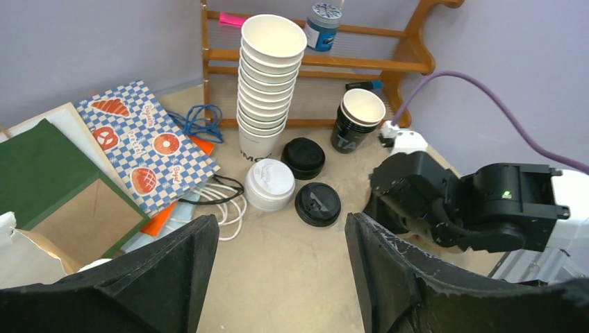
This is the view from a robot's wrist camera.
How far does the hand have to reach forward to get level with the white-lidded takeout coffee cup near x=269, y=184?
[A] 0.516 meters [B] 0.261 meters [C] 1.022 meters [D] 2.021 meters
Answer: [B]
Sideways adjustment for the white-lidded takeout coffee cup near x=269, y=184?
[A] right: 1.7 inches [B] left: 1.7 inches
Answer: [B]
